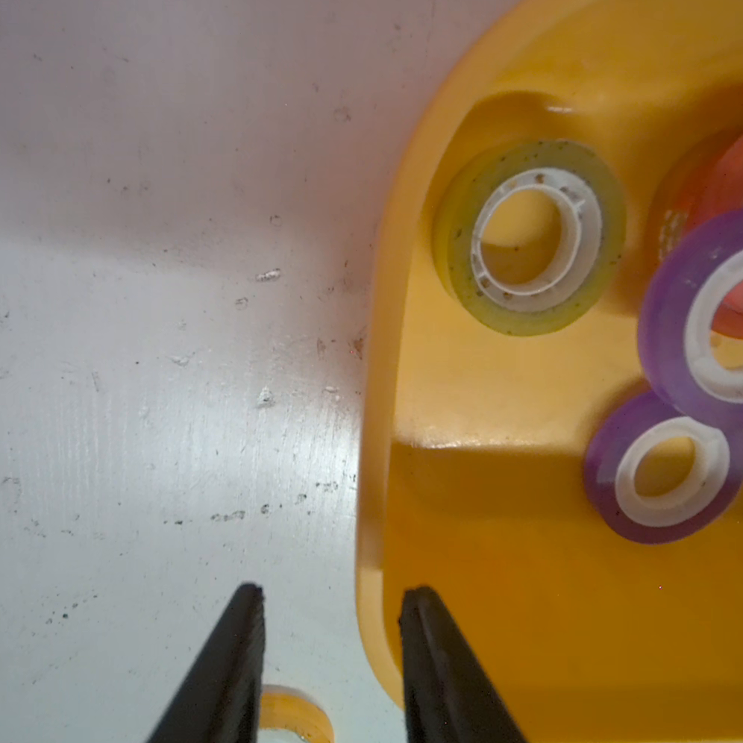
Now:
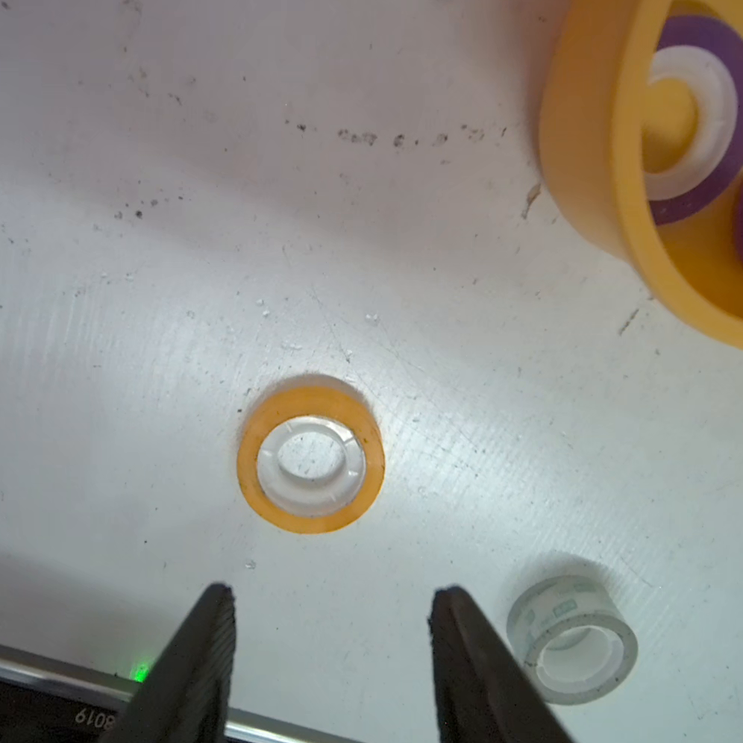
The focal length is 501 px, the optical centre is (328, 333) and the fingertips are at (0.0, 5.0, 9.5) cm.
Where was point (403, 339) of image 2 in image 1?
[322, 644]
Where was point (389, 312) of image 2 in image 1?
[301, 627]
